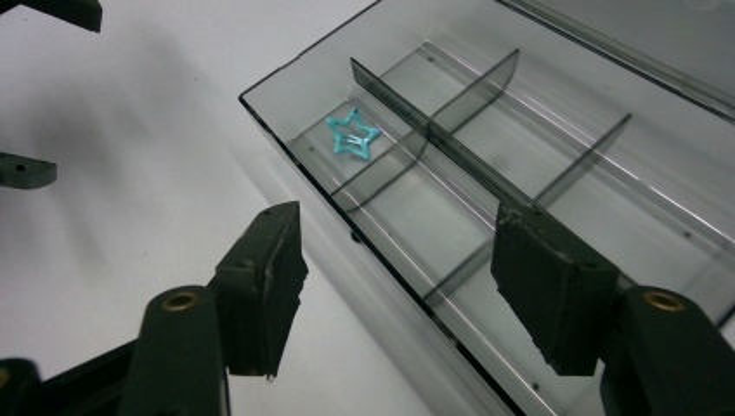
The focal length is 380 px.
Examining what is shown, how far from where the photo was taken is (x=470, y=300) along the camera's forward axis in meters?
0.16

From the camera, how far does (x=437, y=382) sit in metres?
0.15

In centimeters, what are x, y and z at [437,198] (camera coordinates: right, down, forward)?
(3.4, -0.4, 18.0)

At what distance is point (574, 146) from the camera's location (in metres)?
0.18

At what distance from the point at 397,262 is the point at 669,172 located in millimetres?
126

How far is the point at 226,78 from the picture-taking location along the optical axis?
0.812 feet

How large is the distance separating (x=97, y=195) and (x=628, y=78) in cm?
27.7

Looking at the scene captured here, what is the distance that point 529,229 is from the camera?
80 mm

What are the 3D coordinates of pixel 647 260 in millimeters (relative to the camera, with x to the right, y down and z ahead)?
(114, 22, 152)

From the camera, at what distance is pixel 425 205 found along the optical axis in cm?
17.9

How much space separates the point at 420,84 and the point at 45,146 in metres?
0.25

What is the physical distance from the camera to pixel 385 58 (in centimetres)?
21.5

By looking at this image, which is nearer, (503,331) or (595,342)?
(595,342)

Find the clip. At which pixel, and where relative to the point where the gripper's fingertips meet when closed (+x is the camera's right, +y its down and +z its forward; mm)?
(352, 136), offset (-17, -45, 93)

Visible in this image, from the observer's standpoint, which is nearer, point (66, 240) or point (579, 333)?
point (579, 333)

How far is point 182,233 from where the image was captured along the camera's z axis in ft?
0.65

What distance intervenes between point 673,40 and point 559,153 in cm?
9.6

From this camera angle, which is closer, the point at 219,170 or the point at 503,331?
the point at 503,331

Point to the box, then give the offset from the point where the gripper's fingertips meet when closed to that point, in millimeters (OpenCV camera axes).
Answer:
(572,174), offset (77, -20, 44)
